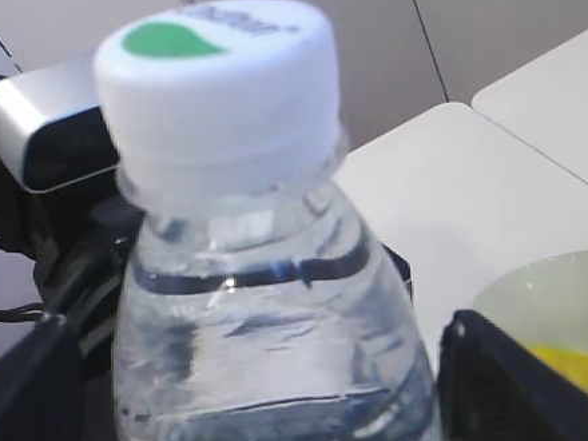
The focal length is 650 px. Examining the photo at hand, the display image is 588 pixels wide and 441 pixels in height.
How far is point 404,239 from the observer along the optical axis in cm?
69.2

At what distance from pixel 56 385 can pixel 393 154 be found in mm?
742

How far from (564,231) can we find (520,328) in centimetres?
13.8

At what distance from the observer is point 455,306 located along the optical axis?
1.956 feet

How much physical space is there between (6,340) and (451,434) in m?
1.417

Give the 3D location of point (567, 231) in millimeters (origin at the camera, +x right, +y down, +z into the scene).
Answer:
(246, 10, 608)

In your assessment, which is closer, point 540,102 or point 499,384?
point 499,384

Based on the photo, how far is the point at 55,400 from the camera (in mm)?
104

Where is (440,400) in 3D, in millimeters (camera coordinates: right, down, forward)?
(26, 32, 120)

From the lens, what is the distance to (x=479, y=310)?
519mm

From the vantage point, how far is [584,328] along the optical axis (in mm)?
510

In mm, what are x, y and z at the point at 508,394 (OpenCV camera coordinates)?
(29, 24, 93)

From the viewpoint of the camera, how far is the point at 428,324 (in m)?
0.594

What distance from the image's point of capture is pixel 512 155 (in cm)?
72.2

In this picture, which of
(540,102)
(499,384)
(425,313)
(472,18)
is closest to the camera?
(499,384)

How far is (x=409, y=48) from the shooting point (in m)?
1.411

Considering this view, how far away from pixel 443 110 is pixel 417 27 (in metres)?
0.605

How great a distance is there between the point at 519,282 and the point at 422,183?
0.246 meters

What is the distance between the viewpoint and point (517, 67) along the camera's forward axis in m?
1.487

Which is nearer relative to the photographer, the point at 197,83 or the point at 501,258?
the point at 197,83

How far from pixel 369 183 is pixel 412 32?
712 millimetres

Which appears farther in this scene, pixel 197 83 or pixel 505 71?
pixel 505 71

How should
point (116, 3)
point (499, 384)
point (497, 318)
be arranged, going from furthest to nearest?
point (116, 3) → point (497, 318) → point (499, 384)
